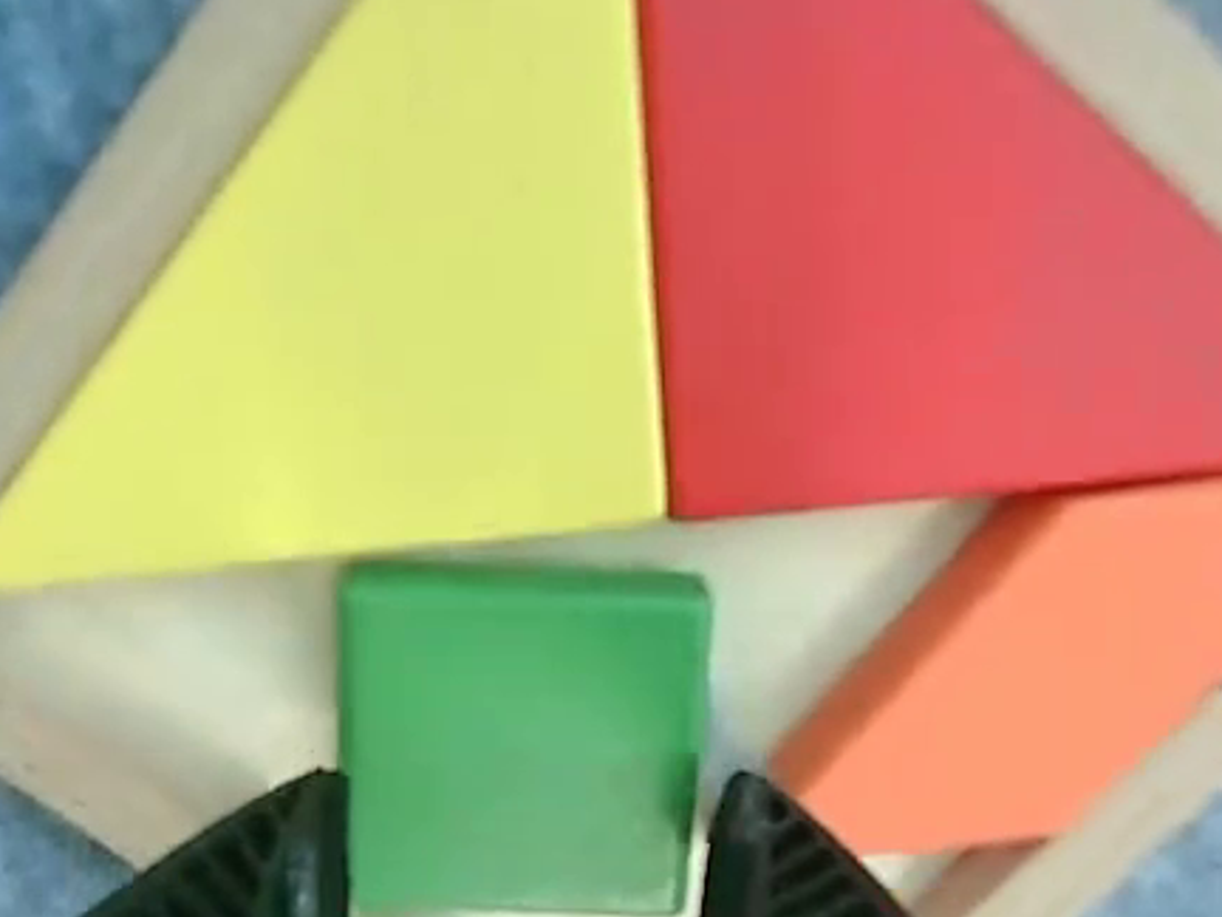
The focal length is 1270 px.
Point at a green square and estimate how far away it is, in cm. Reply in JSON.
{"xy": [524, 737], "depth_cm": 12.4}
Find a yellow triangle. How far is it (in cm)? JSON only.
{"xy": [408, 318], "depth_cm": 11.2}
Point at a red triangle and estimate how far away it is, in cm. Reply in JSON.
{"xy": [912, 202], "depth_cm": 10.9}
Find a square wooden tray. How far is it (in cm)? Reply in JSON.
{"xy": [35, 720], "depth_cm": 12.6}
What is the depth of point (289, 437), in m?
0.115
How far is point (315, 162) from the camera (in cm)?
10.8
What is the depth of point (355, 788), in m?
0.126
